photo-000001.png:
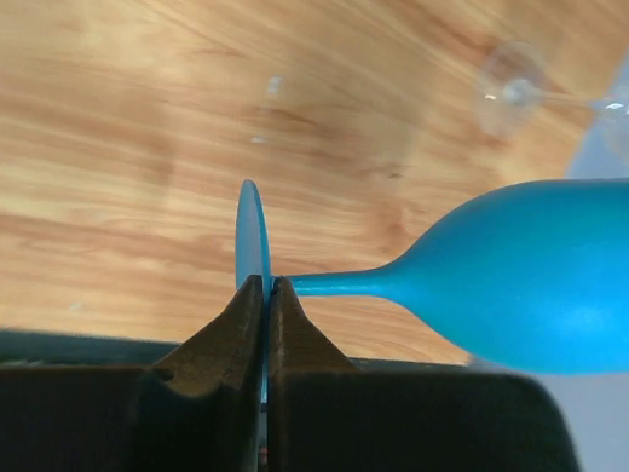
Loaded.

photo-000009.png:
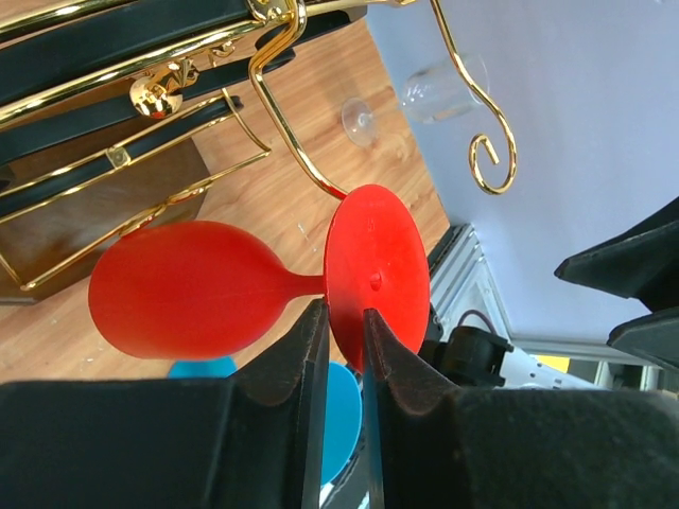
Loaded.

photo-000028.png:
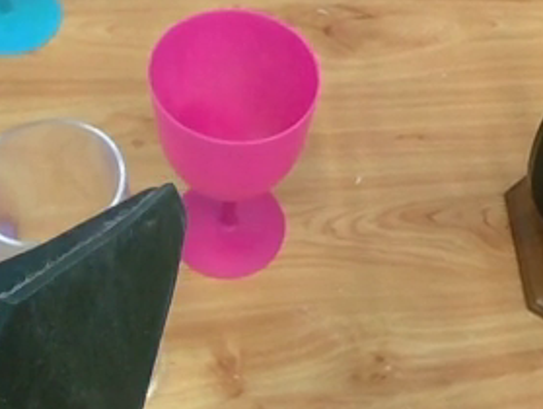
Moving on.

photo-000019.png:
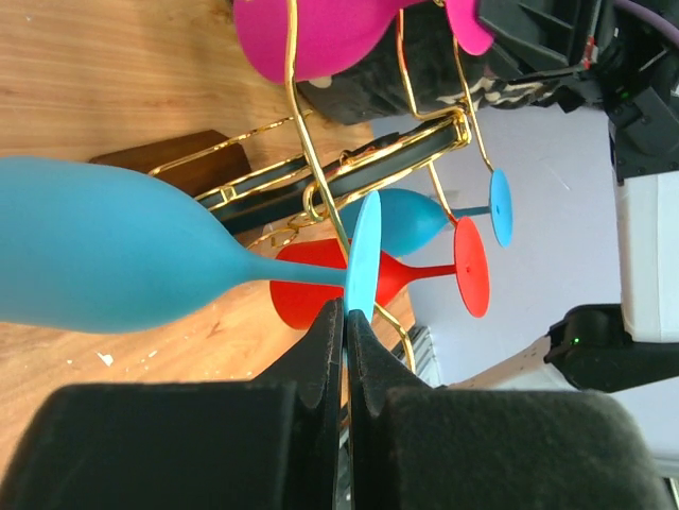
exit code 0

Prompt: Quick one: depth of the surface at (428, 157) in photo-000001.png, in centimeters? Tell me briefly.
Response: About 34.6 centimetres from the camera.

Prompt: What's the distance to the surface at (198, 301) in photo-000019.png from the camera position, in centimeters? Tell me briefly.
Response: Close to 17.5 centimetres.

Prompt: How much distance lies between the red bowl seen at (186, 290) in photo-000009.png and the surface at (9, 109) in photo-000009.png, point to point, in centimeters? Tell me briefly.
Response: 12.7 centimetres

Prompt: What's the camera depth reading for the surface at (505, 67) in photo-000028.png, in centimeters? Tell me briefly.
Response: That's 60.4 centimetres.

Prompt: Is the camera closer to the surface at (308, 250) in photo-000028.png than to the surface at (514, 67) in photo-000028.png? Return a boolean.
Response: True

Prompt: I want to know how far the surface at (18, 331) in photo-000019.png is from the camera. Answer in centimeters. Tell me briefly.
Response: Maybe 29.1 centimetres.

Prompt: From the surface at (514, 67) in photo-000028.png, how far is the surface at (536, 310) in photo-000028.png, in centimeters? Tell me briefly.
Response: 21.5 centimetres

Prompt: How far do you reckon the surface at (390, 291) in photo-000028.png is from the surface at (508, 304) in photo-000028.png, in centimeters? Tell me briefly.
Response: Around 8.1 centimetres, point to point.

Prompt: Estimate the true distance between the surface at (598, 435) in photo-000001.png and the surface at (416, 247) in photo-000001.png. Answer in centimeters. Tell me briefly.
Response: I get 36.2 centimetres.

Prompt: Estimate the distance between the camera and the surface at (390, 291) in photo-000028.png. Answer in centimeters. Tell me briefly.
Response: I'd estimate 50.3 centimetres.

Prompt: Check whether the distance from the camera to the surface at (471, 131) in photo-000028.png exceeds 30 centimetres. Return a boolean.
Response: True

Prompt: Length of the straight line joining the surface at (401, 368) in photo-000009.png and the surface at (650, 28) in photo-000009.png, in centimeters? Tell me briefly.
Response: approx 60.5 centimetres

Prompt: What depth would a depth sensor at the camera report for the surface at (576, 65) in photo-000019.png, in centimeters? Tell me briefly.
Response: About 26.7 centimetres from the camera.

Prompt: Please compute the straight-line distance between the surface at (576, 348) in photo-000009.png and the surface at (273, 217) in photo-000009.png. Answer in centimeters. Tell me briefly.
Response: Somewhere around 68.1 centimetres.

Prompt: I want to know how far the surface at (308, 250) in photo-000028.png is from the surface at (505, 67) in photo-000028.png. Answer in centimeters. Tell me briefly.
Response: They're about 23.7 centimetres apart.

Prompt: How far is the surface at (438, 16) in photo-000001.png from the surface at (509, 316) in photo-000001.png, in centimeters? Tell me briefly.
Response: It's about 22.1 centimetres.

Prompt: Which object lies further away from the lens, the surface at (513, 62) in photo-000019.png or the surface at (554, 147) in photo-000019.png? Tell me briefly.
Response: It's the surface at (554, 147) in photo-000019.png.

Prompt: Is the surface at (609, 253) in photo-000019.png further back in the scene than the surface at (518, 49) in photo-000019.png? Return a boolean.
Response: True

